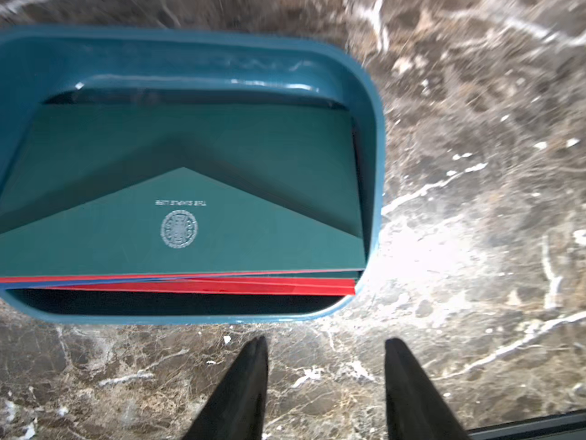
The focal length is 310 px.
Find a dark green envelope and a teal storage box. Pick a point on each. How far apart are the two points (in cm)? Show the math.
Dark green envelope: at (173, 188), depth ≈ 18.2 cm
Teal storage box: at (33, 65), depth ≈ 18.7 cm
Difference across the image ≈ 11.3 cm
Depth difference = 18.7 - 18.2 = 0.5 cm
Total distance = √(difference across the image² + depth difference²) = √(11.3² + 0.5²) = 11.3 cm
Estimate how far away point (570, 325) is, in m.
0.29
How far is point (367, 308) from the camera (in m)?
0.28
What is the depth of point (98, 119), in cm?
20.9
